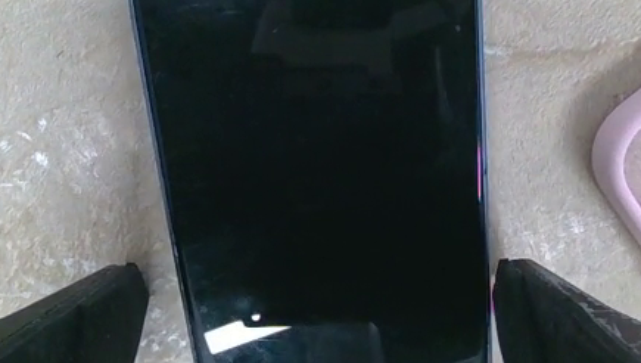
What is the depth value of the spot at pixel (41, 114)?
About 5.6 in.
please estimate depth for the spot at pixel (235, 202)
About 5.6 in.
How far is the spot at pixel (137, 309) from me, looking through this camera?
About 5.7 in.
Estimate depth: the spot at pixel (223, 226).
About 5.6 in.
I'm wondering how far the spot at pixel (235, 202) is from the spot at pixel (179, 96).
About 1.0 in.
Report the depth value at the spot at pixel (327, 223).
About 5.6 in.
